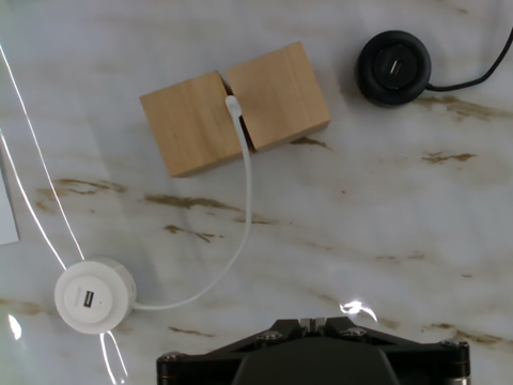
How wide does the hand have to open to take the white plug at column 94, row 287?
0.06 meters
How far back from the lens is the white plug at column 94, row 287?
0.38 meters
